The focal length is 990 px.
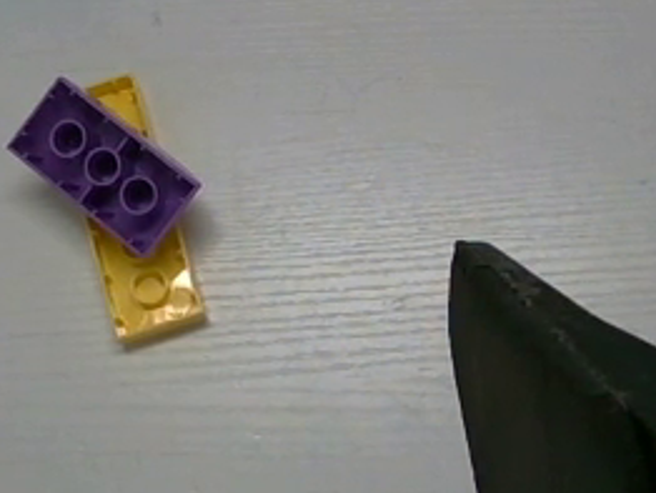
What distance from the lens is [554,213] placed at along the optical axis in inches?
14.14

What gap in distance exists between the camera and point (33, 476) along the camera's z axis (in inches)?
13.25

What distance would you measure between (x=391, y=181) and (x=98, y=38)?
128 mm

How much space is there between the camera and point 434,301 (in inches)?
13.83

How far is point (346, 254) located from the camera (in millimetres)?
355

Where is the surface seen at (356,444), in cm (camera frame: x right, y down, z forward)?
(0.9, 6.5, 33.9)

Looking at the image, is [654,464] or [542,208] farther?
[542,208]

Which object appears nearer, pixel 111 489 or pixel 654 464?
pixel 654 464

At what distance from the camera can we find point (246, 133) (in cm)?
36.7

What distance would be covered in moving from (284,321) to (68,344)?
7.7 cm

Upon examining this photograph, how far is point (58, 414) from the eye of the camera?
34.2 centimetres

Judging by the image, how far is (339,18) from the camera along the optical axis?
0.379 meters

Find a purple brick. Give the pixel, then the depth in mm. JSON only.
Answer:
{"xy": [106, 163], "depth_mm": 337}

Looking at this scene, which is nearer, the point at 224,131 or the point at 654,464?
the point at 654,464

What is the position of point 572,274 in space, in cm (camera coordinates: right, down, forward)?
(8.5, 0.9, 35.4)

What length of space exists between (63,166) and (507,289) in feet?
0.794

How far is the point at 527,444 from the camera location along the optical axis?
11.0cm

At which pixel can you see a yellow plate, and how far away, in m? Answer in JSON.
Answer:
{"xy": [146, 289], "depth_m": 0.344}

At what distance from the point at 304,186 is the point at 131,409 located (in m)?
0.100
